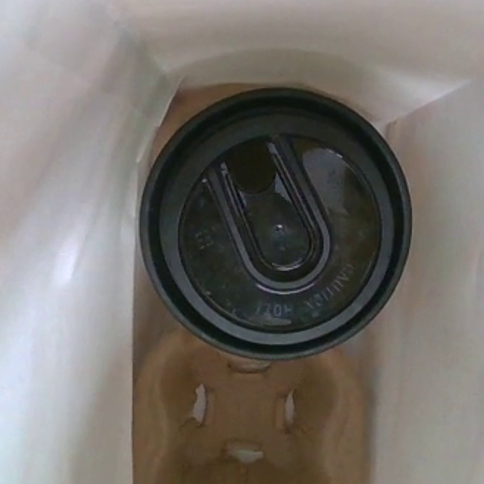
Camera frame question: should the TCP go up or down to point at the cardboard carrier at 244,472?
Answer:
In the picture, down.
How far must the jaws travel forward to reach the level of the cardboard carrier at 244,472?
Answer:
About 13.5 centimeters along the axis.
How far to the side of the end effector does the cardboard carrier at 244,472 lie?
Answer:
Around 1.4 centimeters left.
